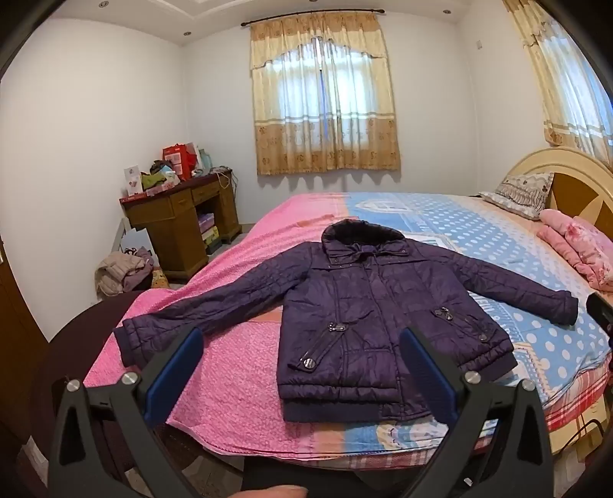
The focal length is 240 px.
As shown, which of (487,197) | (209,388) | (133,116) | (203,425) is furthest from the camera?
(133,116)

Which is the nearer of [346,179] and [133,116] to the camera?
[133,116]

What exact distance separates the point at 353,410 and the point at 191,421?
0.242 m

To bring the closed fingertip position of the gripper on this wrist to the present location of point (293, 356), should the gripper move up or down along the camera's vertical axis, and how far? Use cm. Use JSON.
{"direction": "down", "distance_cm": 11.1}

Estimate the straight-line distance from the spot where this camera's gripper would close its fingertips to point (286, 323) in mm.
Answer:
300

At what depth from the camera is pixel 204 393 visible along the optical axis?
31.3 cm

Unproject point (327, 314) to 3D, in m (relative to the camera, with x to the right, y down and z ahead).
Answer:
(0.052, 0.099, 0.438)

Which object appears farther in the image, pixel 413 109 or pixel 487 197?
pixel 413 109

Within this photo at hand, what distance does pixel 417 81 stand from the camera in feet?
5.457

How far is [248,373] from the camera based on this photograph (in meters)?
0.356

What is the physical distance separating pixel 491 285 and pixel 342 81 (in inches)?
90.42

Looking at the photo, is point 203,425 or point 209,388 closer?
point 203,425

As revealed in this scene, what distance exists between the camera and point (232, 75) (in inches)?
74.42

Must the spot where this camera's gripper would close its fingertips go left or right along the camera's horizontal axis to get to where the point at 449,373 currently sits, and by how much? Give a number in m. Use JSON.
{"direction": "right", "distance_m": 0.059}

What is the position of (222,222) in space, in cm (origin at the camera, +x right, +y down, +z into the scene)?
(-79.7, -41.0, 228.8)

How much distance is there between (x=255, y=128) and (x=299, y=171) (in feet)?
2.165

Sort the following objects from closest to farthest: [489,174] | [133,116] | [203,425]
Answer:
1. [203,425]
2. [133,116]
3. [489,174]

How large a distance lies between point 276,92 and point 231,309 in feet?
7.674

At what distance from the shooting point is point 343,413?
269 millimetres

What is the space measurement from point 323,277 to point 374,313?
0.171 meters

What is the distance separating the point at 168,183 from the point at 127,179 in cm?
43.4

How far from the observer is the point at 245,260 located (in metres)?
0.648

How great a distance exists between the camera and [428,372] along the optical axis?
0.265 ft

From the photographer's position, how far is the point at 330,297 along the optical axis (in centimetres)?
48.2

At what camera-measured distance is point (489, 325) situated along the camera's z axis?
316 mm

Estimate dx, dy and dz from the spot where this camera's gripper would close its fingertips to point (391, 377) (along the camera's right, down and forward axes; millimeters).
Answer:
(129, 128, 156)

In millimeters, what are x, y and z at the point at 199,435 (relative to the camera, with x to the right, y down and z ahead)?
(-148, 254, 253)
